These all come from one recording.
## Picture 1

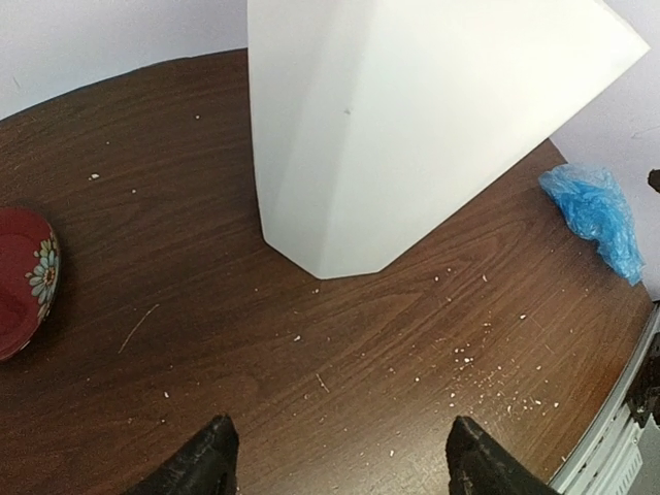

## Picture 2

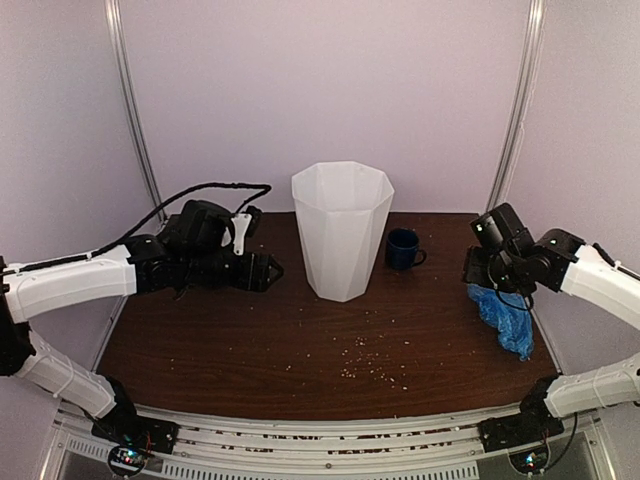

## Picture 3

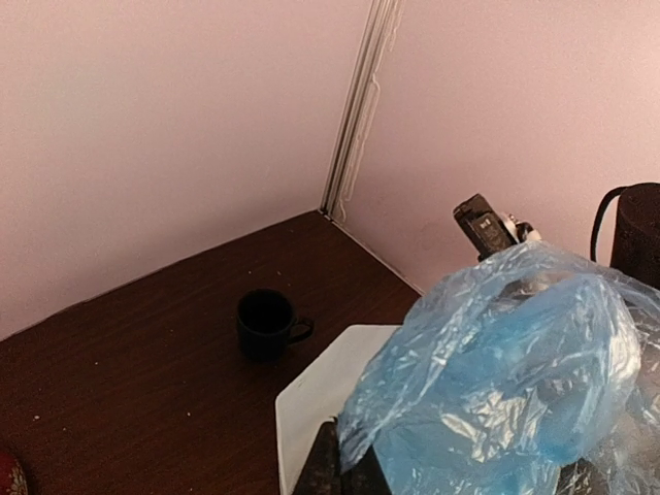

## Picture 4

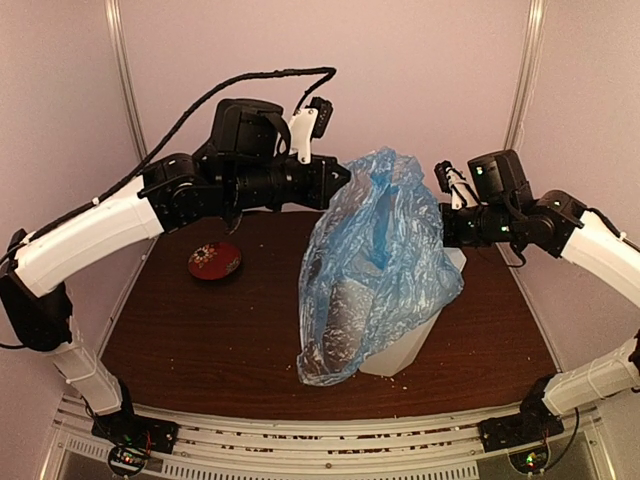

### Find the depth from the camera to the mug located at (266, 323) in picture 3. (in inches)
22.1

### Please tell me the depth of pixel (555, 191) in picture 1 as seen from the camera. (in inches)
17.8

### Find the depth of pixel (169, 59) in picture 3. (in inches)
16.0

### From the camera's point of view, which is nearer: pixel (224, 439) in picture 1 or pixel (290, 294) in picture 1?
pixel (224, 439) in picture 1

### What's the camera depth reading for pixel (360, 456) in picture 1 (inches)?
10.3

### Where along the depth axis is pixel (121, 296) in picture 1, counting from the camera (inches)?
10.3

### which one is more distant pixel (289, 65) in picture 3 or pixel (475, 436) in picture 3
pixel (289, 65) in picture 3

